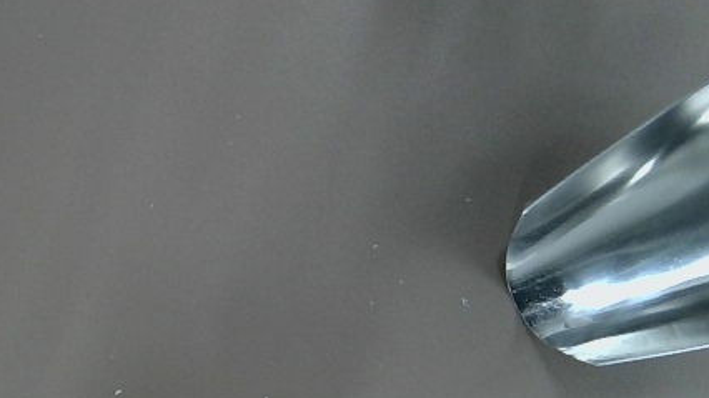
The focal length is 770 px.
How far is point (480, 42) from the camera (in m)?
0.334
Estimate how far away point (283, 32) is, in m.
0.343
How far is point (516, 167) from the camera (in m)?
0.328
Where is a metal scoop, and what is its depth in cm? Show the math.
Position in the image: (656, 253)
Endpoints: (640, 126), (682, 351)
Size in the image = sqrt((682 - 640)**2 + (351 - 126)**2) = 229 px
Physical size ~ 9.2 cm
Depth = focal length * physical size / size in the image = 770 * 9.2 / 229 = 30.9 cm
